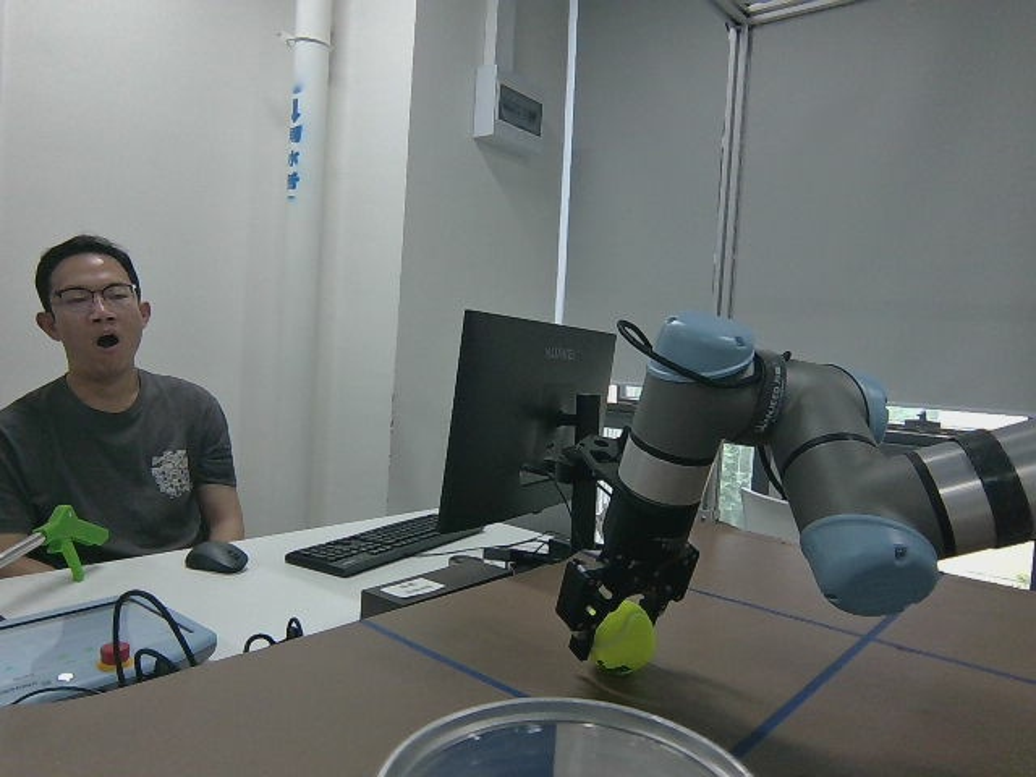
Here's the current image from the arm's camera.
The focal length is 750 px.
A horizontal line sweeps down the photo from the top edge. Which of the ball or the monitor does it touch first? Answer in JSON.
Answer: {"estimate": "the monitor"}
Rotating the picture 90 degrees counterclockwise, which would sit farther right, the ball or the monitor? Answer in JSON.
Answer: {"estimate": "the ball"}
